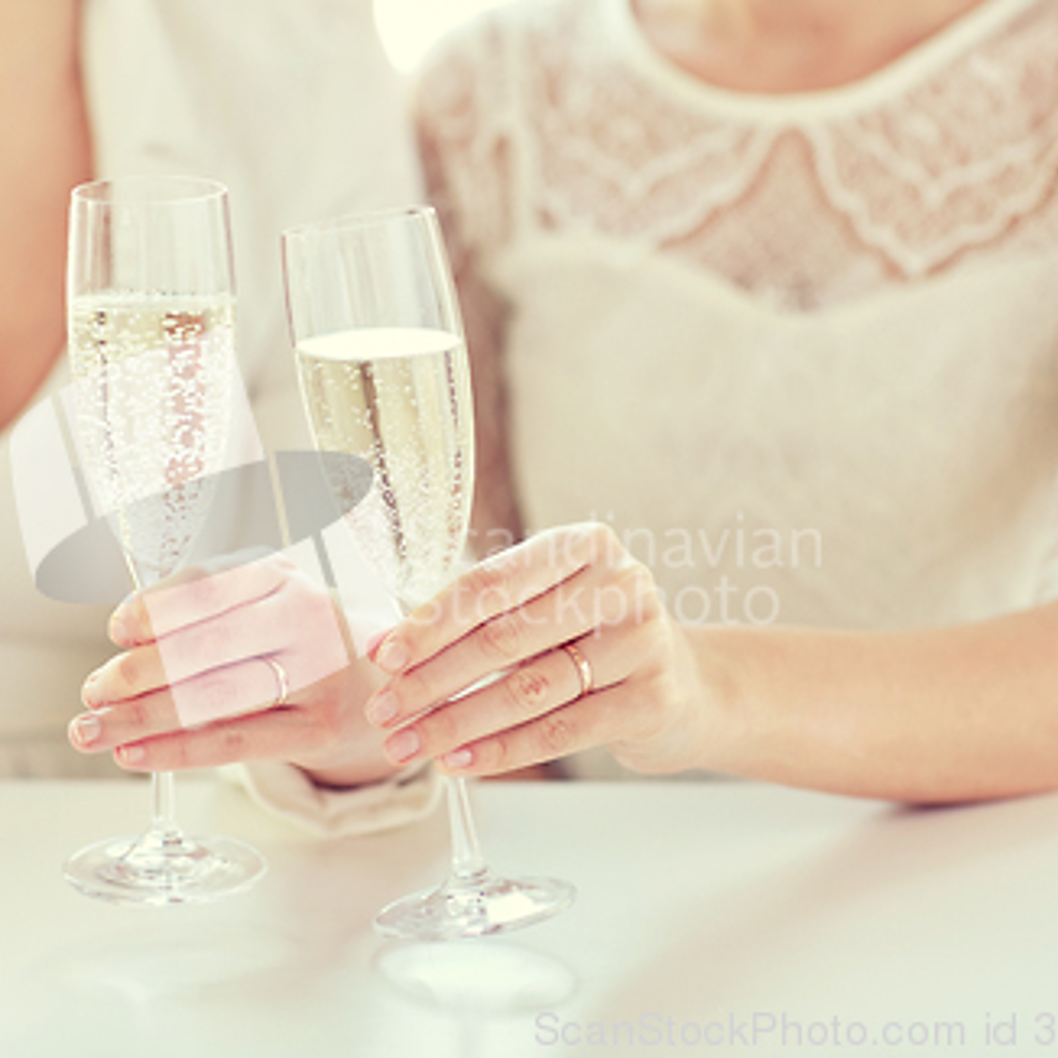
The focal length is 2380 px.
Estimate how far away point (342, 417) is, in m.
0.745
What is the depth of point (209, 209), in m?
0.769
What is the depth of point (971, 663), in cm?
96.8
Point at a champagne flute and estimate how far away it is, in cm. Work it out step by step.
Position in the image: (413, 462)
Edges: (361, 215), (478, 929)
Apparent size = √((478 − 361)² + (929 − 215)²) = 724 px
Real size ≈ 22.5 cm
Depth = focal length × real size / apparent size = 2380 × 22.5 / 724 = 74.0 cm
